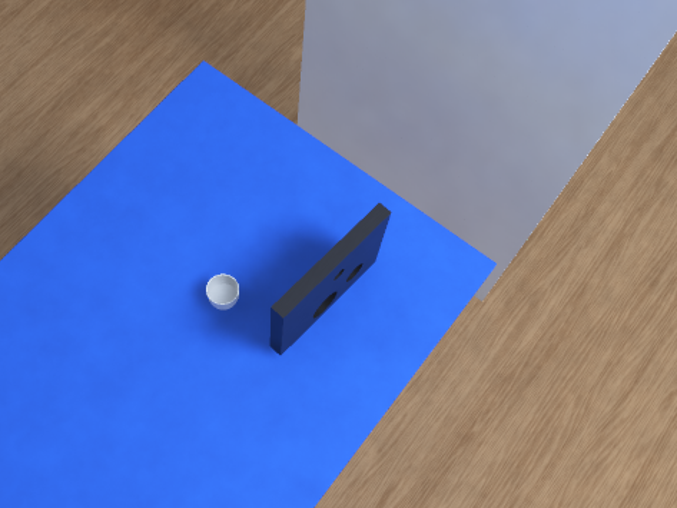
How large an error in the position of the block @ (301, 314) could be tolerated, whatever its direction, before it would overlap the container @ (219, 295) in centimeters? 7.7
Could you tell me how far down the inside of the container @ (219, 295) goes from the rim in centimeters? 2.7
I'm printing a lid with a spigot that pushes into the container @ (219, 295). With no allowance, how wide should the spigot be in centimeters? 4.3
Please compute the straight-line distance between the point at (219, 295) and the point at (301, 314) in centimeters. 16.3
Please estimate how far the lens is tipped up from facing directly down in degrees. 25
